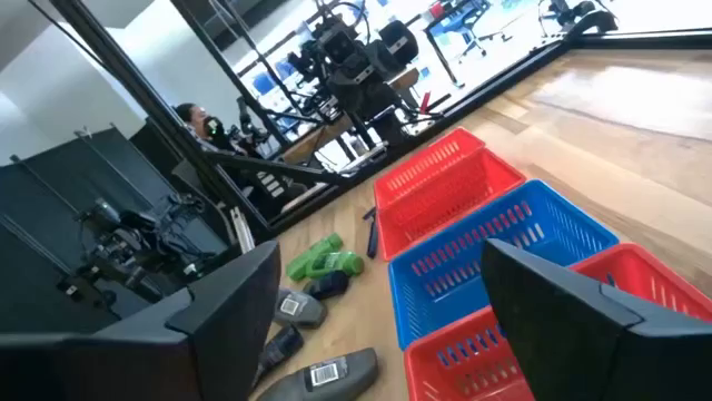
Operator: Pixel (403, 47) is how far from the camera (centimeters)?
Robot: 55.4cm or so.
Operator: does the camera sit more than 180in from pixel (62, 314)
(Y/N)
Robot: N
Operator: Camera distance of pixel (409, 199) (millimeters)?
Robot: That's 444mm.
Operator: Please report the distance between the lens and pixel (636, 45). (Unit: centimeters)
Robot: The camera is 52.5cm from pixel (636, 45).
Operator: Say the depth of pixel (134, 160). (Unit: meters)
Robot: It's roughly 3.403m from the lens.
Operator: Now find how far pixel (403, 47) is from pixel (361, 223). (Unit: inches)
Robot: Best guess: 11.2in.
